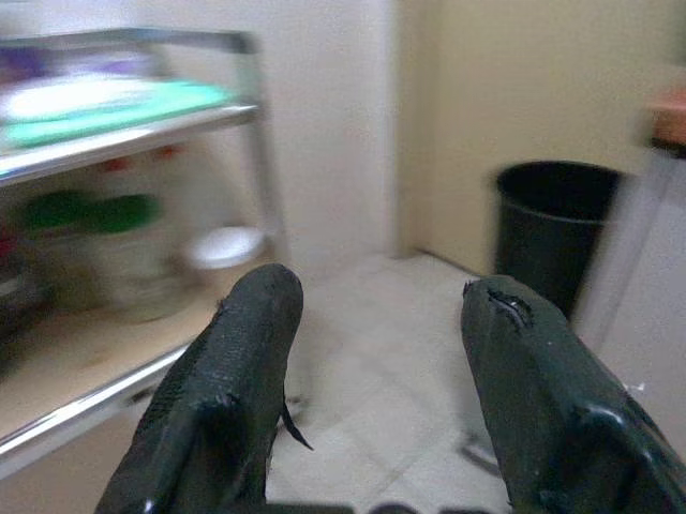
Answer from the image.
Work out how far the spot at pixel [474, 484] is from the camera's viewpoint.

85.0 centimetres

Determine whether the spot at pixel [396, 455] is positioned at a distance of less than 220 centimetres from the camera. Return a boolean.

True

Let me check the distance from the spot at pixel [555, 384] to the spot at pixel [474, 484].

92.3 centimetres

